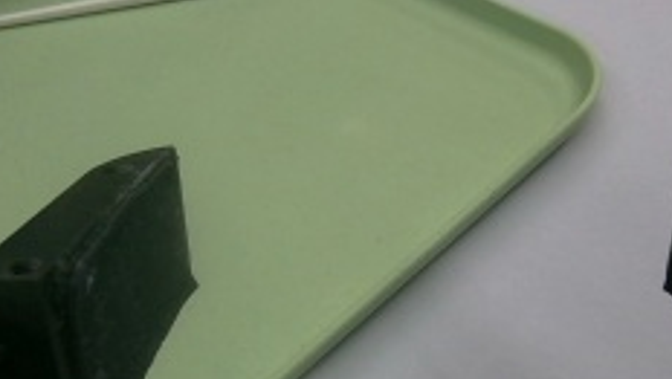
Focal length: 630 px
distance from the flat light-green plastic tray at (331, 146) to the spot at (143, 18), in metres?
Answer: Roughly 0.141 m
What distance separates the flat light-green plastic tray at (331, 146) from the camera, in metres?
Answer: Roughly 0.232 m
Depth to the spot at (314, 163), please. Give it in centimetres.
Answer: Roughly 22.8 cm
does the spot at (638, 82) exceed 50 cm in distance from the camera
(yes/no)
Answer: No
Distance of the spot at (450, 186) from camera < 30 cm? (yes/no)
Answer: Yes
